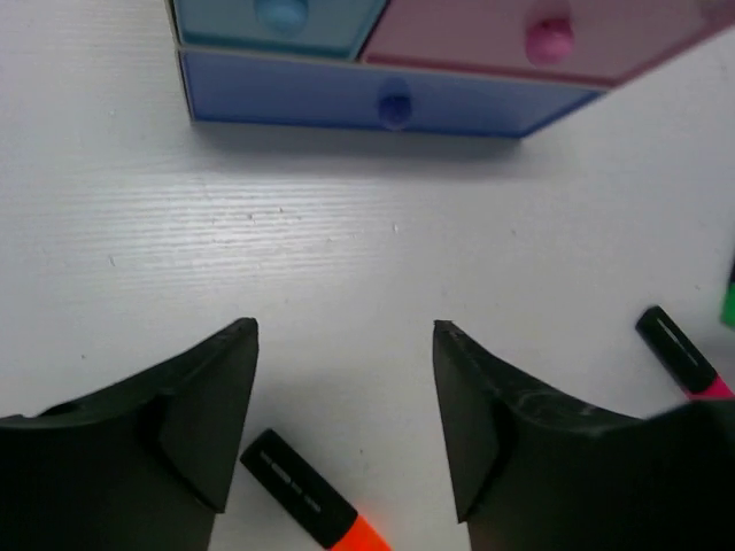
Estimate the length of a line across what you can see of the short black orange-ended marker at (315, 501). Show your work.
True size ≈ 2.6 cm
Edge pixels: (297, 520), (331, 486)
Apparent size = √((331 - 297)² + (520 - 486)²) = 48 px
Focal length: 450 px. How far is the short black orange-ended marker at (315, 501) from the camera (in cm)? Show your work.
Depth = focal length × true size / apparent size = 450 × 2.6 / 48 = 24.4 cm
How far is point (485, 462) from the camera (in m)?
0.088
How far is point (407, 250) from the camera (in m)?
0.295
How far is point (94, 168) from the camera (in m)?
0.245
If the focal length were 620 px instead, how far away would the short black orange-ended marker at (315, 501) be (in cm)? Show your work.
Depth = focal length × true size / apparent size = 620 × 2.6 / 48 = 33.6 cm
